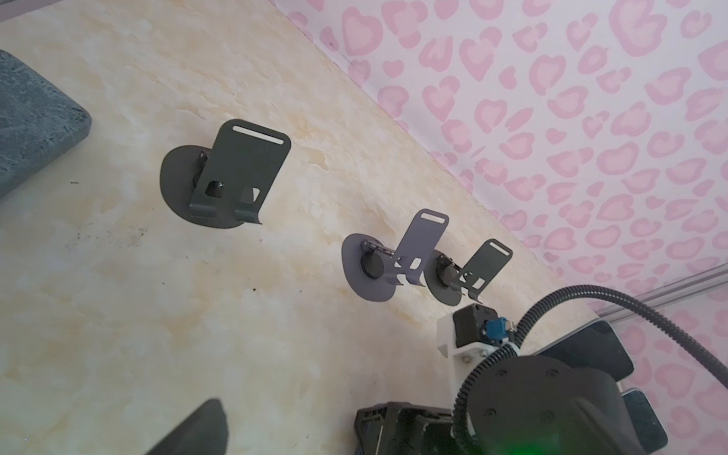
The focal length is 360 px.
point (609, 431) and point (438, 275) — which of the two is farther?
point (438, 275)

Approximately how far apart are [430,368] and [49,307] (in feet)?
1.143

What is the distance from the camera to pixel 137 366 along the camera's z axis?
0.829ft

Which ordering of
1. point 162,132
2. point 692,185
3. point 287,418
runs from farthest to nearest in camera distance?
1. point 692,185
2. point 162,132
3. point 287,418

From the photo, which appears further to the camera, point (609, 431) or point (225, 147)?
point (225, 147)

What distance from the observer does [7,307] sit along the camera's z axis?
0.227 meters

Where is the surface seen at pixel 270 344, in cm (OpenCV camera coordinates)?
(-7.8, 9.3, 31.6)

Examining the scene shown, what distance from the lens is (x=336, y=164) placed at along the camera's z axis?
1.589ft

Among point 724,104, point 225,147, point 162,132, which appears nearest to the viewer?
point 225,147

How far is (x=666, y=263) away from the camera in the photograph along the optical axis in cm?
78.1

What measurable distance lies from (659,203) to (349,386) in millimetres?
742

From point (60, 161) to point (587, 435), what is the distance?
1.153ft

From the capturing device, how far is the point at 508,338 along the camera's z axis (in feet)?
0.862

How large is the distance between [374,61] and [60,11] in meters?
0.419

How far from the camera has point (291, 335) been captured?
332 mm

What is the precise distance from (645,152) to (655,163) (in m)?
0.033

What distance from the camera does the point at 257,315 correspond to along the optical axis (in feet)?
1.049

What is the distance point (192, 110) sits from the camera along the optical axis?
37.6 centimetres

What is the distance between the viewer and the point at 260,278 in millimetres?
339

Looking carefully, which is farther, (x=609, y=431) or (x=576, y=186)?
(x=576, y=186)

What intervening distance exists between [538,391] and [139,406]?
24.3 centimetres

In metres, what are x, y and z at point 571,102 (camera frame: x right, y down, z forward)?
(0.371, -0.210, 0.599)

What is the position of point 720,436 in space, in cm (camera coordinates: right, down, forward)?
(70.0, 38.3, 65.0)
